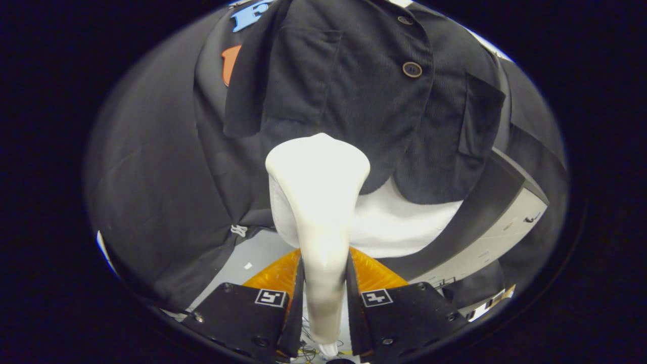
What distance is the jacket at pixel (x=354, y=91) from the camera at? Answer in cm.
roughly 14.6 centimeters

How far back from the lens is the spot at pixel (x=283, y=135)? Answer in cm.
roughly 17.7 centimeters

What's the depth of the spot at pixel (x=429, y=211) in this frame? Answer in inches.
roughly 9.0 inches

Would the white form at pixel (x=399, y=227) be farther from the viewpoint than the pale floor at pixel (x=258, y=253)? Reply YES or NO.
NO

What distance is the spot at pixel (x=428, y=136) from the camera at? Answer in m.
roughly 0.166 meters

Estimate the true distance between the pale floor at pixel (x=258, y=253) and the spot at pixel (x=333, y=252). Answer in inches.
roughly 41.1 inches

